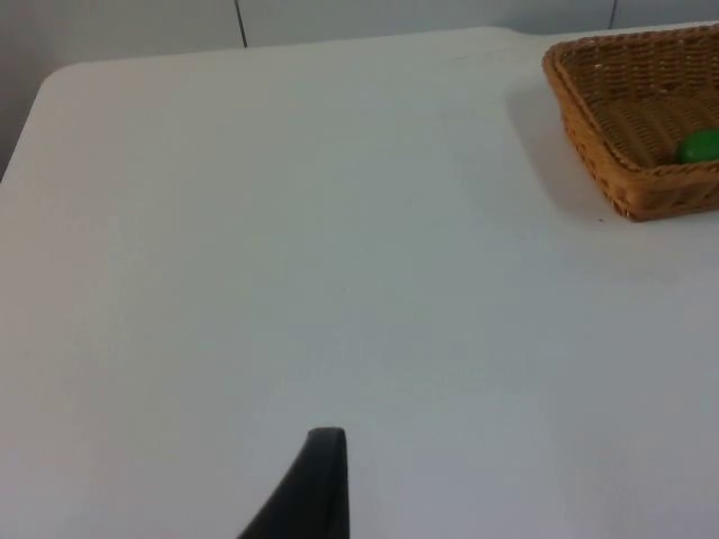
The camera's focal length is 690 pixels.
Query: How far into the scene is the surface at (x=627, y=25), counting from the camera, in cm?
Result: The surface at (x=627, y=25) sits about 75.9 cm away.
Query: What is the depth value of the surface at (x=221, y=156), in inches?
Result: That's 24.5 in.
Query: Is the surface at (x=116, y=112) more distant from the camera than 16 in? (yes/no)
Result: yes
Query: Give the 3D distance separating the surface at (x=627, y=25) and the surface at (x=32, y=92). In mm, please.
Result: My estimate is 656 mm.
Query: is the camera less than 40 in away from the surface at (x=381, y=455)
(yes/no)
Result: yes
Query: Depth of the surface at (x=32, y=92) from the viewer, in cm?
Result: I'd estimate 76.5 cm.
